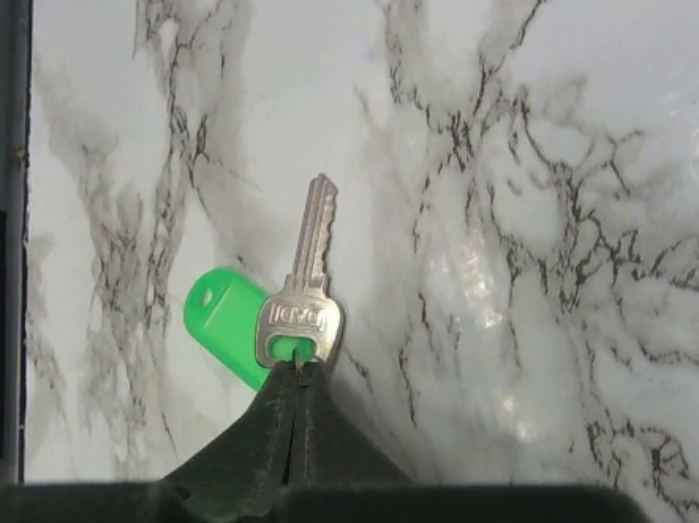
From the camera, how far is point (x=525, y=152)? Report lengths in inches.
5.5 inches

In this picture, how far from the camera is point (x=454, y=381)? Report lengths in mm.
134 millimetres

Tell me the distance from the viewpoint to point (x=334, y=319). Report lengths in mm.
152 millimetres

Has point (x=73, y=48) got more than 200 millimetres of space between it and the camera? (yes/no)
yes

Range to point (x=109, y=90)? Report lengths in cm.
24.2 centimetres

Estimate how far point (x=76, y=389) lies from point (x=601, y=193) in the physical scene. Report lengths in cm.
17.5 centimetres

